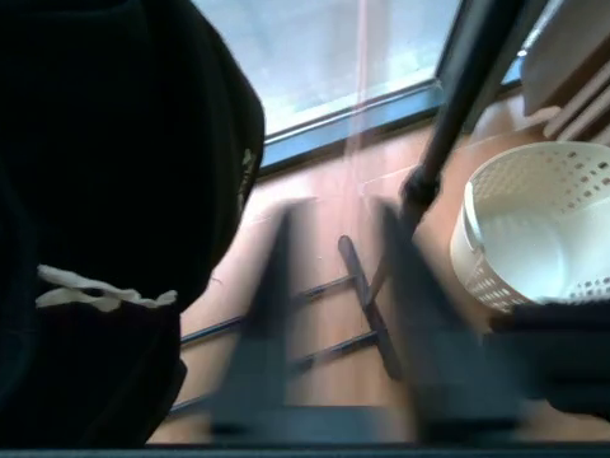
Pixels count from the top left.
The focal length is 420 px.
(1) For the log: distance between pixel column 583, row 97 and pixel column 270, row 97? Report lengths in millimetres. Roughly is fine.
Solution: That's roughly 826 millimeters.
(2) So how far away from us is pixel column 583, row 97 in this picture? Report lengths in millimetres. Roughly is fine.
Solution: Depth: 1071 millimeters.
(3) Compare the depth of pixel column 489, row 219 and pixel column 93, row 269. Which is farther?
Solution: Farther: pixel column 489, row 219
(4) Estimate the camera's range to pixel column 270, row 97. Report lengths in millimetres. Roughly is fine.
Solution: It's about 1111 millimeters away.
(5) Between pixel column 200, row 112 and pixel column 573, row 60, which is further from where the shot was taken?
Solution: Pixel column 573, row 60, it's more distant.
